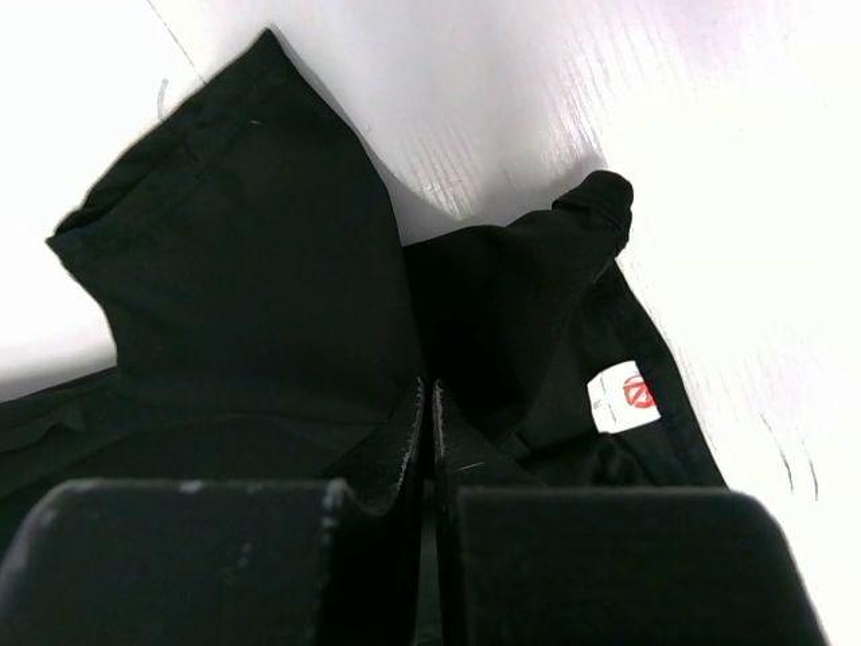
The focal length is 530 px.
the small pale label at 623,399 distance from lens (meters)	0.212
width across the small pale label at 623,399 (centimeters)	2.3
